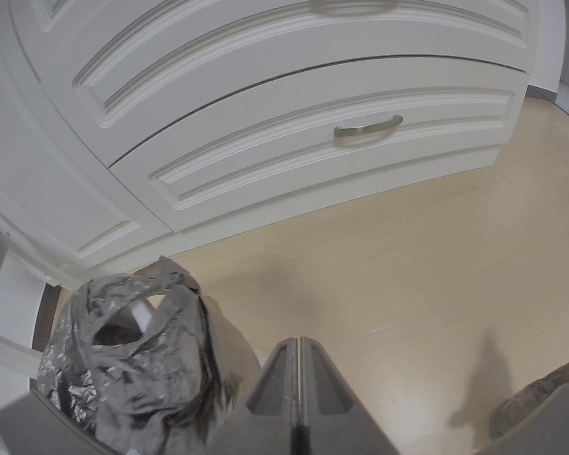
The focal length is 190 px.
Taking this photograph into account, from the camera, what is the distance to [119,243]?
1.216 feet

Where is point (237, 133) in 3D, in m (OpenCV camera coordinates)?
(-0.065, -0.129, 0.250)

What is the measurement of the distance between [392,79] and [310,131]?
5.36 inches

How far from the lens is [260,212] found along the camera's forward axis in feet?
1.257

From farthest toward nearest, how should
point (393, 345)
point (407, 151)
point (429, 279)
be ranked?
point (407, 151), point (429, 279), point (393, 345)

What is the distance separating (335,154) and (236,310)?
31.8cm

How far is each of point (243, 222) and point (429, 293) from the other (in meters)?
0.366

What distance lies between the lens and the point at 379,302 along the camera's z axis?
0.868 ft

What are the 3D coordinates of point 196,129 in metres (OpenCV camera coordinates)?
(-0.118, -0.132, 0.232)

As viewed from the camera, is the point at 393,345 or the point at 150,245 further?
the point at 150,245

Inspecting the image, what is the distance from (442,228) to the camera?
29.8 cm

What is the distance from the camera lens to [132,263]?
45.0 centimetres

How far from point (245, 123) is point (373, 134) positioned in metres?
0.192

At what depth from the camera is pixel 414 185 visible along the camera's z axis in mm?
372

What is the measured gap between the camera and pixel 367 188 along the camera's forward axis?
37.0 cm

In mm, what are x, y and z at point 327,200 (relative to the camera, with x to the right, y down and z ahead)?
(88, -55, 386)

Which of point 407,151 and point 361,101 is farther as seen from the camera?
point 407,151

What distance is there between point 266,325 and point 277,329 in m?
0.021

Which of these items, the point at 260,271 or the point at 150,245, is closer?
the point at 260,271

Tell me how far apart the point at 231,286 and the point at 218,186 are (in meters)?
0.188

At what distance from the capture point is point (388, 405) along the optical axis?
0.174 meters

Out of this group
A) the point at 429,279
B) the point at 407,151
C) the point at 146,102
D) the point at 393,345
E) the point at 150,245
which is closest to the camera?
the point at 146,102

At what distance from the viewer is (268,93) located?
8.34 inches
